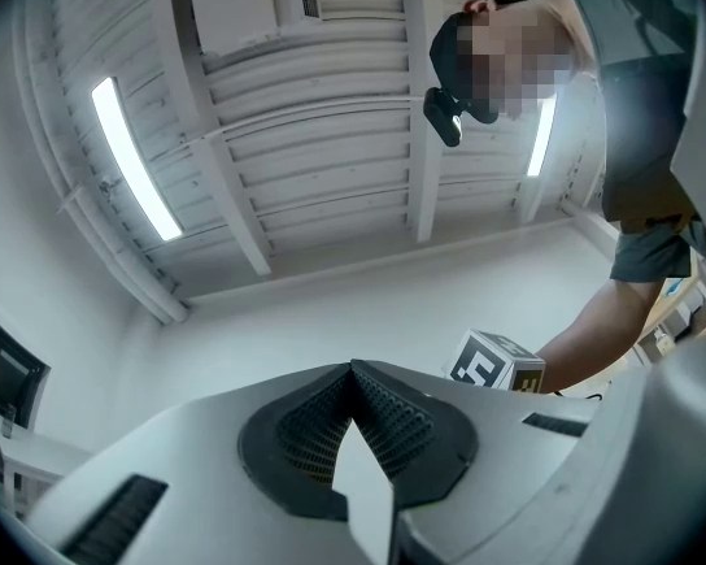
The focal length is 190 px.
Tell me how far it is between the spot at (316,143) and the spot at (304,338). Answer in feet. approx 5.1 ft
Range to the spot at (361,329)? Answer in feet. Looks like 5.1 ft.
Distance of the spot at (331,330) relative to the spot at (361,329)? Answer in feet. Just about 0.8 ft.
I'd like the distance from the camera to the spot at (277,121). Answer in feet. Depth: 3.6 ft.
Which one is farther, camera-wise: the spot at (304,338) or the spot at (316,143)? The more distant is the spot at (304,338).
